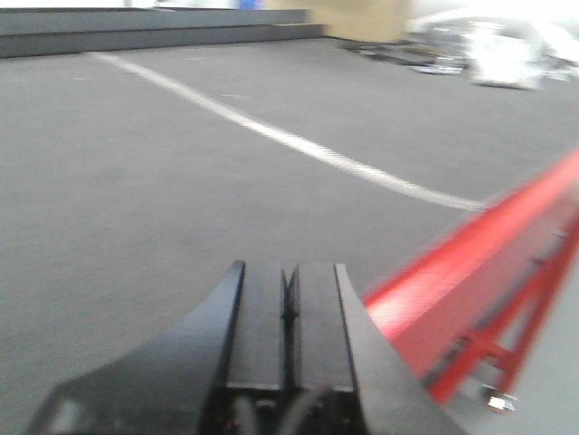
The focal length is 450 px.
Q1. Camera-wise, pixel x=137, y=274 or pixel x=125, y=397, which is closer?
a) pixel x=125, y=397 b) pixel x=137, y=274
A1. a

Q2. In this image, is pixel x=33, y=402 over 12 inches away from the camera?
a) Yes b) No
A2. b

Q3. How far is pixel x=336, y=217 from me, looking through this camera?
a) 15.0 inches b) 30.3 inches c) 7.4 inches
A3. a

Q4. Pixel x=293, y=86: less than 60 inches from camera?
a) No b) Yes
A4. b

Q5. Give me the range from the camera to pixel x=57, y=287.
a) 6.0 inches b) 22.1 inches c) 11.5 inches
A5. c

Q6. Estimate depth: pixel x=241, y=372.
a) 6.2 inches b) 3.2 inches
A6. b

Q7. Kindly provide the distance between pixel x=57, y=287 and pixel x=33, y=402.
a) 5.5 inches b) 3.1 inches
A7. b

